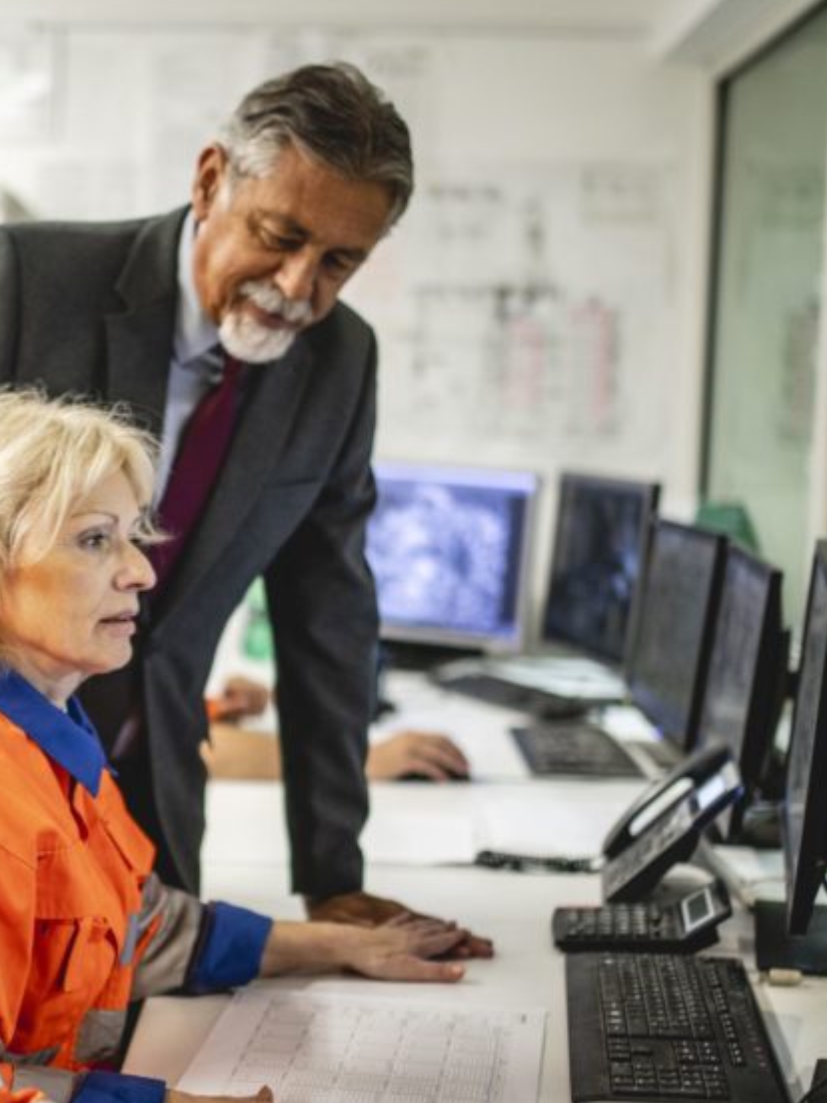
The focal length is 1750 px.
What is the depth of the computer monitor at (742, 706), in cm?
225.0
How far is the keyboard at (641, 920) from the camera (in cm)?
192.6
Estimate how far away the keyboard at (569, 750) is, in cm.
300.0
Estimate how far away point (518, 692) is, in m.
3.545
